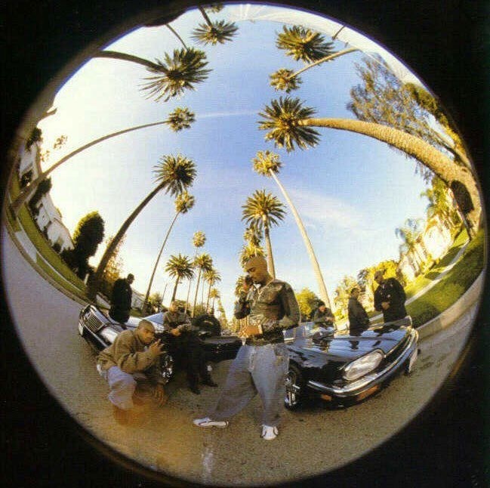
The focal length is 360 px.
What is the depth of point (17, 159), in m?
3.439
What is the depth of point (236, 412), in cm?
323.0
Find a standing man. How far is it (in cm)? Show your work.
Position in the image: (259, 351)
Opposite edges: (260, 436), (265, 260)
Apparent size = √((265 - 260)² + (436 - 260)²) = 176 px
Physical size ≈ 160.0 cm
Distance from the camera = focal length × physical size / apparent size = 360 × 160.0 / 176 = 327.3 cm
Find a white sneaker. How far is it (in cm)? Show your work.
Position in the image: (210, 422)
Opposite edges: (192, 421), (227, 424)
Apparent size = √((227 - 192)² + (424 - 421)²) = 35 px
Physical size ≈ 31.2 cm
Distance from the camera = focal length × physical size / apparent size = 360 × 31.2 / 35 = 320.9 cm
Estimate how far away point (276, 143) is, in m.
3.406
